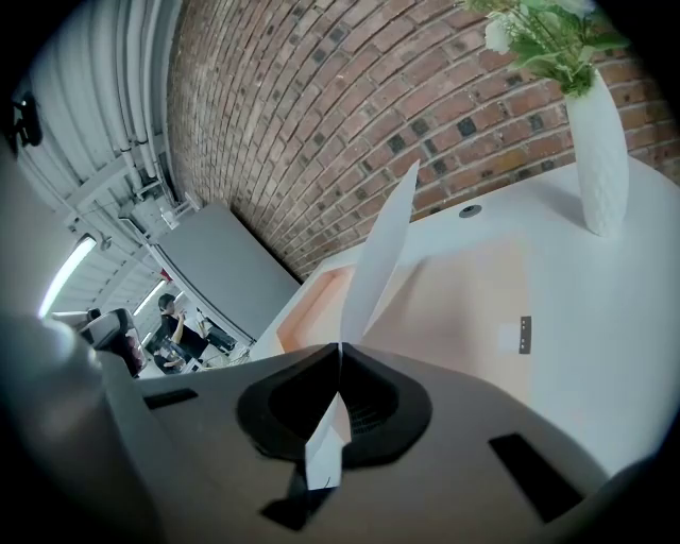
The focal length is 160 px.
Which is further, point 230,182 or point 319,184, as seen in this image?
point 230,182

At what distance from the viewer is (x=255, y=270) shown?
3.227ft

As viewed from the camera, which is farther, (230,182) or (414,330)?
(230,182)

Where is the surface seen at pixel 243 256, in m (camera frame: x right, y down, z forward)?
(-0.631, -0.071, 0.949)

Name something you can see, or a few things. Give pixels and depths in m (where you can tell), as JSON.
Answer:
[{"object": "box", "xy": [319, 302], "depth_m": 0.500}, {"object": "white sheet", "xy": [383, 249]}]

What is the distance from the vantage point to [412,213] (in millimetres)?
493

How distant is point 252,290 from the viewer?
0.943 metres

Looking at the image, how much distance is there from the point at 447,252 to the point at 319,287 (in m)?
0.366

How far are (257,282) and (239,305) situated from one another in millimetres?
187

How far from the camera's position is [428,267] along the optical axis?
29.8 cm

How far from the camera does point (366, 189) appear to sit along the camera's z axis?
516 millimetres

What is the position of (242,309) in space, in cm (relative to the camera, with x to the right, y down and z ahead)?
(-60.1, 25.6, 87.8)

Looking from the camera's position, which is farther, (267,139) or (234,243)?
(234,243)

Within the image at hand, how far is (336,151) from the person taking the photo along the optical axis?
0.463m

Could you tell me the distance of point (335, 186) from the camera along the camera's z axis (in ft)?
1.841

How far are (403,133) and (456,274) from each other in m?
0.385

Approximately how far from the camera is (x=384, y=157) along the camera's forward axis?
1.361 feet

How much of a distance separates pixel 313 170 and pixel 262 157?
0.284 m
